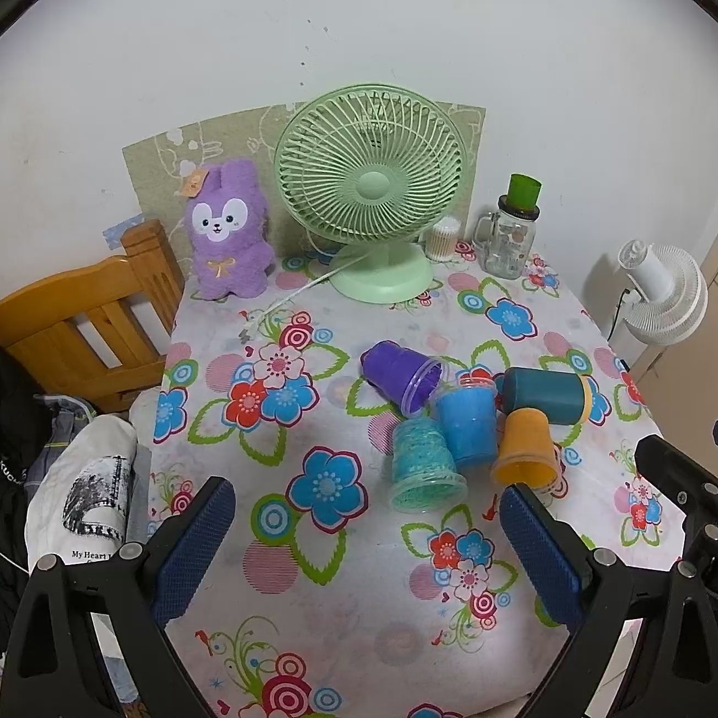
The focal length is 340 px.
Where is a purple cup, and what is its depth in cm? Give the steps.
Position in the image: (401, 373)
Opposite edges: (380, 394), (418, 352)
Span in pixels = sqrt((418 - 380)**2 + (394 - 352)**2) = 57 px
Real span ~ 6.5 cm
Distance from the camera = focal length * real span / span in pixels = 340 * 6.5 / 57 = 38.8 cm
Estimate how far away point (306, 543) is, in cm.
31.5
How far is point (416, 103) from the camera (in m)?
0.246
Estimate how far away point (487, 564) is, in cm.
29.8
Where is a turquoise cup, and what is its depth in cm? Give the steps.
Position in the image: (424, 462)
Opposite edges: (391, 471), (452, 456)
Span in pixels = sqrt((452 - 391)**2 + (471 - 456)**2) = 63 px
Real span ~ 5.9 cm
Distance from the camera = focal length * real span / span in pixels = 340 * 5.9 / 63 = 31.8 cm
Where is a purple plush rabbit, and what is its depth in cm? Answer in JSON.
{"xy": [230, 243], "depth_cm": 44.6}
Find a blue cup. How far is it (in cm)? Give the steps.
Position in the image: (467, 423)
Opposite edges: (463, 386), (467, 466)
Span in pixels = sqrt((467 - 463)**2 + (466 - 386)**2) = 80 px
Real span ~ 8.2 cm
Distance from the camera = focal length * real span / span in pixels = 340 * 8.2 / 80 = 34.8 cm
